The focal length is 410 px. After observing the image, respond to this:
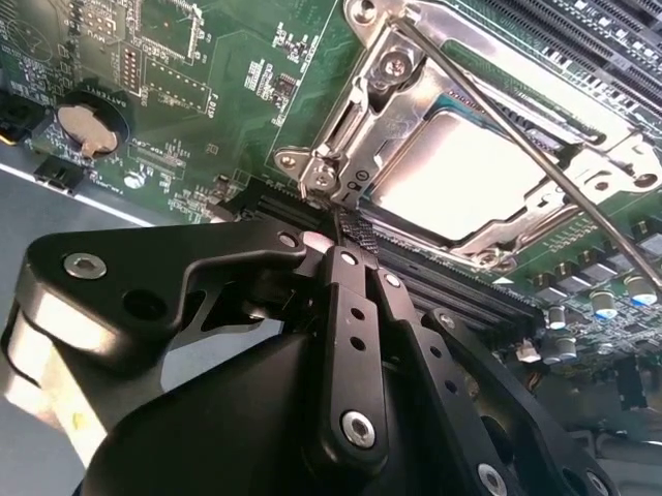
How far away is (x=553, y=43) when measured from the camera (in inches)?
3.66

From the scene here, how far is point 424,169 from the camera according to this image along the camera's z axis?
123 mm

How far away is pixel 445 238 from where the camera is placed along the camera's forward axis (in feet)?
0.493

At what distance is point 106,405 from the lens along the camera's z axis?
0.062 m

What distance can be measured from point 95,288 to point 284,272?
5.2cm

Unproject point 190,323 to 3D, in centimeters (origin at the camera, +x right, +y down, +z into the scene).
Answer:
(-3.2, 1.8, 9.4)

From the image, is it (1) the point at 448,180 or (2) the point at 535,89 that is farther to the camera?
(1) the point at 448,180

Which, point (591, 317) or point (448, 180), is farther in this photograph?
point (591, 317)

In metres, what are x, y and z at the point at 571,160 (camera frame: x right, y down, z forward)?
(0.066, -0.024, 0.110)

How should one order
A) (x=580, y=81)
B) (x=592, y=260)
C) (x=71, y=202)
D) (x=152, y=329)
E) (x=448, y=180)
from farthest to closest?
1. (x=71, y=202)
2. (x=592, y=260)
3. (x=448, y=180)
4. (x=580, y=81)
5. (x=152, y=329)

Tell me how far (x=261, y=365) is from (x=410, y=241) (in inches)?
3.81

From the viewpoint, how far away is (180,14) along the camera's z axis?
10.7cm

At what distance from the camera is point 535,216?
131 millimetres

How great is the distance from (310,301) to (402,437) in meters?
0.047

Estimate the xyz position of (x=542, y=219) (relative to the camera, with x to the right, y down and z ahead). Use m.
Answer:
(0.069, -0.009, 0.133)

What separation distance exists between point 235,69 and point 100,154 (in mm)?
66

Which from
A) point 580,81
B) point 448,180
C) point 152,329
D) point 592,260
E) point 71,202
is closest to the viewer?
point 152,329

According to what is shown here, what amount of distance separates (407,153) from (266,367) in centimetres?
7.4

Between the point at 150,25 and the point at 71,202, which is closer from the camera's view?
the point at 150,25

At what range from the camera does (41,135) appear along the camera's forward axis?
0.508ft

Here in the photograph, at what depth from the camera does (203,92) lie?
12.5 centimetres

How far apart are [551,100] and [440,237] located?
6.0 cm

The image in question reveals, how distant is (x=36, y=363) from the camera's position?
0.226ft
